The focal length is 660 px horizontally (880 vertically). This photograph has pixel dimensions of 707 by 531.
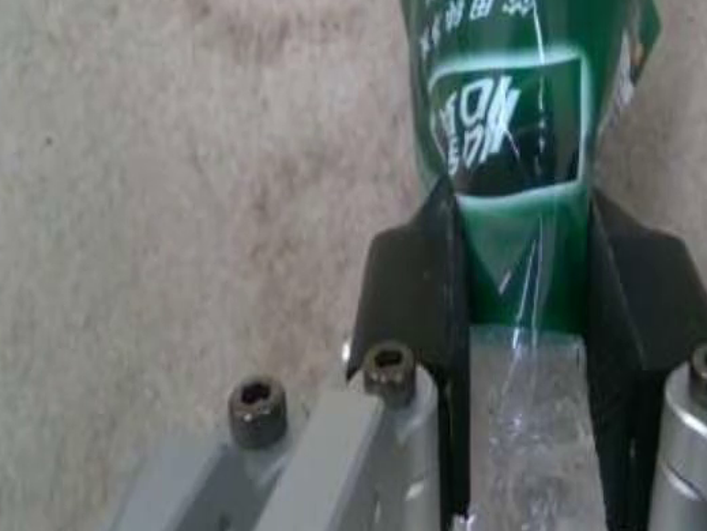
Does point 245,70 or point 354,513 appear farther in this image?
point 245,70

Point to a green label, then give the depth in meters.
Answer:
(518, 85), 0.113 meters

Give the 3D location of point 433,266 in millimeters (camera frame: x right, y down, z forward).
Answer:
(13, 0, 107)

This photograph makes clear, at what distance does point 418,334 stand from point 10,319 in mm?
148

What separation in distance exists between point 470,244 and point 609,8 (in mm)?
42

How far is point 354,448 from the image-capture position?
0.254 feet

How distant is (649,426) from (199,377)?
0.13 metres

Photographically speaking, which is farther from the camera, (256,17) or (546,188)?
(256,17)

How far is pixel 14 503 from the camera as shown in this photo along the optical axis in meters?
0.19

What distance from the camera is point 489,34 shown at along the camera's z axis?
4.52 inches

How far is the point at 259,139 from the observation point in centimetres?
19.1

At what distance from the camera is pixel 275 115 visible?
0.19m

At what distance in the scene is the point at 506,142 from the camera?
11.4cm

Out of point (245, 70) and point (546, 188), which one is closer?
point (546, 188)

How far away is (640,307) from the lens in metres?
0.09

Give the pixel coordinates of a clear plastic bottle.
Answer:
(531,30)

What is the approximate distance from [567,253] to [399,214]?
2.79 inches

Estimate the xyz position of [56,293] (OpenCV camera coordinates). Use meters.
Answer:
(-0.081, 0.005, 0.199)

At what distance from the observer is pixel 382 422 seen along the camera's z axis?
0.08m
